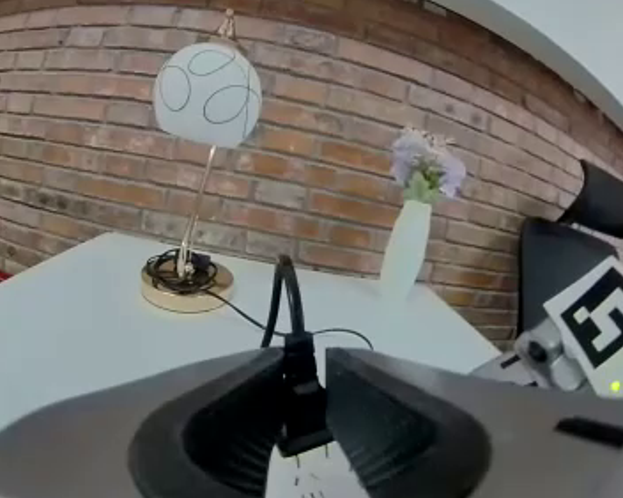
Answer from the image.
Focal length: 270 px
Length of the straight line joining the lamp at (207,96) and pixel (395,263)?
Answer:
Approximately 17.0 in
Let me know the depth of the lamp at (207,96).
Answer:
Approximately 9.3 in
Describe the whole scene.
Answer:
A white table stands in front of a brick wall, with a lamp on the left and a white vase of pale purple flowers on the right. In the foreground, a gripper's dark jaws are around a black cable or plug. Part of a black-and-white marker and a dark chair-like object can be seen at the right edge.
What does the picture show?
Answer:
It shows a gripper at a black cable over a white table, with a lamp and a vase of flowers in front of a brick wall.
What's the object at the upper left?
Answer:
It's a lamp with a rounded white shade and a gold-coloured base.
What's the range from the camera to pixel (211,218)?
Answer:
Approximately 22.6 in
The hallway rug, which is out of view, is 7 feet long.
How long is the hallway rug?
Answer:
7 feet
